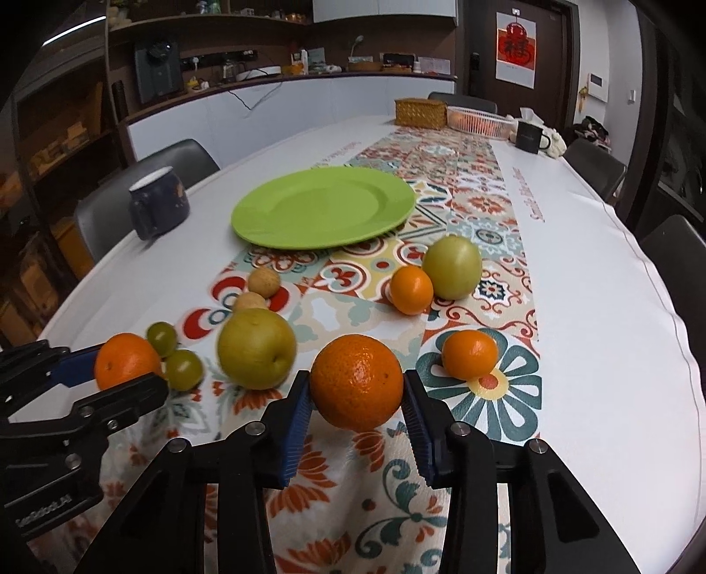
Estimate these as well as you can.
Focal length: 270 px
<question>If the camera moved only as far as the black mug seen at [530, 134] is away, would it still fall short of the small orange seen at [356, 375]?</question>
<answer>no</answer>
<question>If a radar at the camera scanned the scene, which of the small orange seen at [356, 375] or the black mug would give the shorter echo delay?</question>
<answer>the small orange</answer>
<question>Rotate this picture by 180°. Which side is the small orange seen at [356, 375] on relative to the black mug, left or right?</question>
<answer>right</answer>
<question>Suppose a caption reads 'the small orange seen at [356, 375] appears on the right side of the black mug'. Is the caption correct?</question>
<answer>no</answer>
